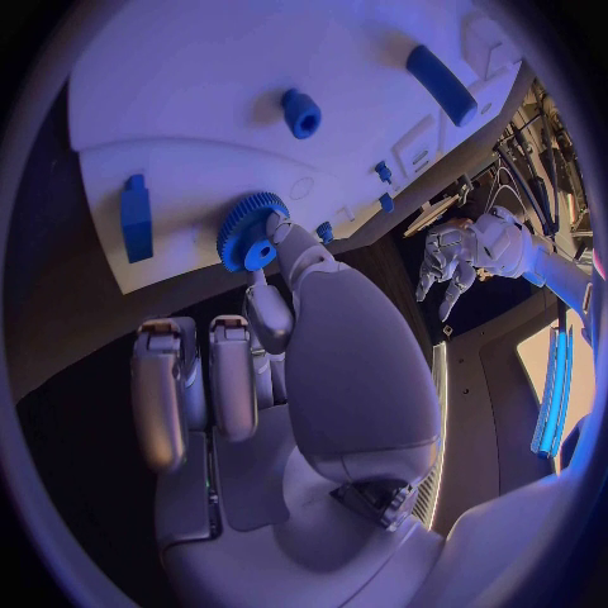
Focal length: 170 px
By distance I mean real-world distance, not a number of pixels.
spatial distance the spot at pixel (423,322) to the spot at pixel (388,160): 289.4 centimetres
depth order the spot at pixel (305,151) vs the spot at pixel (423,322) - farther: The spot at pixel (423,322)
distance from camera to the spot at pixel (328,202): 17.8 centimetres
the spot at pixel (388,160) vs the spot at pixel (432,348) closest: The spot at pixel (388,160)
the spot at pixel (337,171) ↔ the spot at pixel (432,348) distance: 317.1 centimetres
